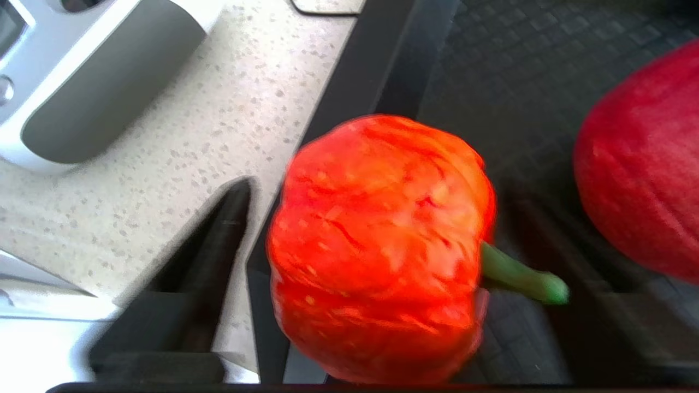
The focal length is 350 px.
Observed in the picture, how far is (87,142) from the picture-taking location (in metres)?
0.21

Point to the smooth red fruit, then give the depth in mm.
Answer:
(639, 164), 111 mm

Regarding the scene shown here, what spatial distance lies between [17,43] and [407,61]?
209mm

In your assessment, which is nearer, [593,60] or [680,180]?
[680,180]

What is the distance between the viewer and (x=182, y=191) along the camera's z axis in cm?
20.9

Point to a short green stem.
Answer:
(519, 275)

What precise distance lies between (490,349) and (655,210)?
76 mm

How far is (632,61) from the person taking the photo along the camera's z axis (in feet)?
0.57

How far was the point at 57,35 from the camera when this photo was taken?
18.4cm

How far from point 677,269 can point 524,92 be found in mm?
104

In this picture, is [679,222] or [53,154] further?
[53,154]

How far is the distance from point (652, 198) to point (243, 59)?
233 millimetres

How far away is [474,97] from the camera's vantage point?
0.605 feet

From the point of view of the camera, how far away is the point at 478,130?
0.18m

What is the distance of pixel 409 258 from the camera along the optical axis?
0.08 m

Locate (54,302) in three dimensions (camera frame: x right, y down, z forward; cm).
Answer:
(-14.8, 5.2, 17.4)

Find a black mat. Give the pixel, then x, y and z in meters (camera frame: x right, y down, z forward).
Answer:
(524, 71), at (0.092, -0.067, 0.185)

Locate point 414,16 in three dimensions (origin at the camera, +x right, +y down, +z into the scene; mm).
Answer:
(33, -95, 183)

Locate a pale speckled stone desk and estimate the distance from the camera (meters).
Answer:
[218, 125], 0.223 meters

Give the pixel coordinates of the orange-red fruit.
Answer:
(377, 246)

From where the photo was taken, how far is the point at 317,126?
0.17 meters

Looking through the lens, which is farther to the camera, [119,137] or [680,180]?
[119,137]
